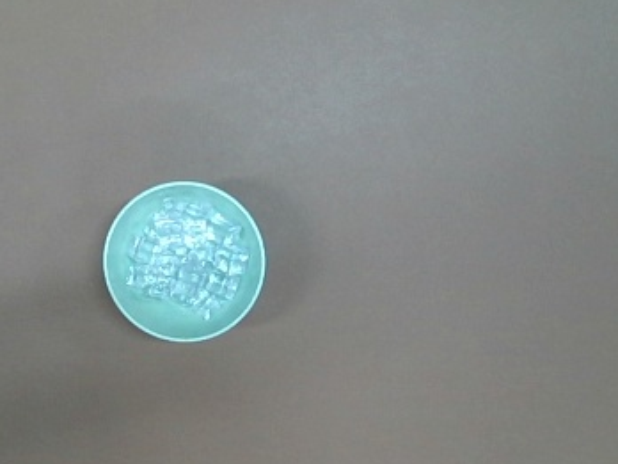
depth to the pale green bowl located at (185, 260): 58.8 cm
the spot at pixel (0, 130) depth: 58.7 cm
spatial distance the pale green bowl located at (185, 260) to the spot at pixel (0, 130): 19.9 cm
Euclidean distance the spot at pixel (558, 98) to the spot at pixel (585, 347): 23.0 cm
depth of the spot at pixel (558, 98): 63.8 cm
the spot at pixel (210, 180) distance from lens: 61.0 cm
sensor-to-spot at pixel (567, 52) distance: 63.5 cm
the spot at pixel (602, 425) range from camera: 67.0 cm
